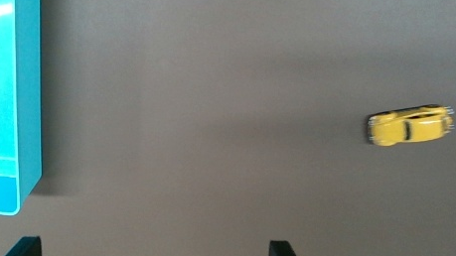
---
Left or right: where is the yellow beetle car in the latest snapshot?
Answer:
right
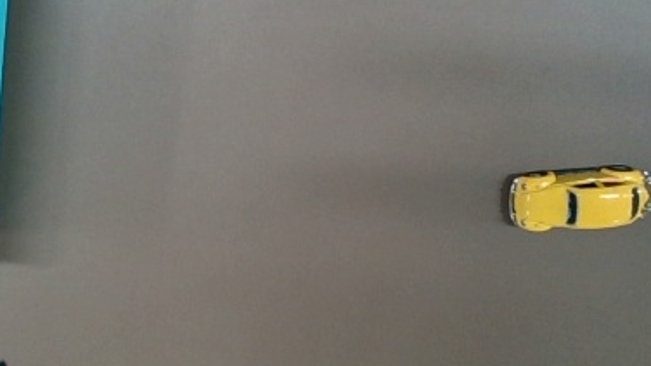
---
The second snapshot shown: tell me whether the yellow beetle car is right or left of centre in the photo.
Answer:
right
